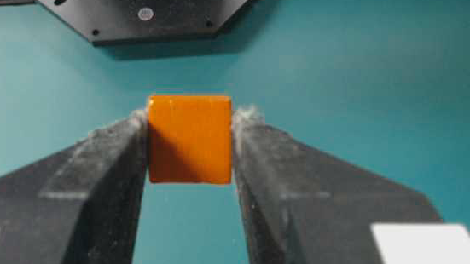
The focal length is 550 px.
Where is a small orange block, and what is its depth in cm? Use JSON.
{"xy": [188, 126], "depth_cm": 15.8}
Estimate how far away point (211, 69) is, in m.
0.386
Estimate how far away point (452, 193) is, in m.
0.343
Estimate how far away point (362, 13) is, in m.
0.400
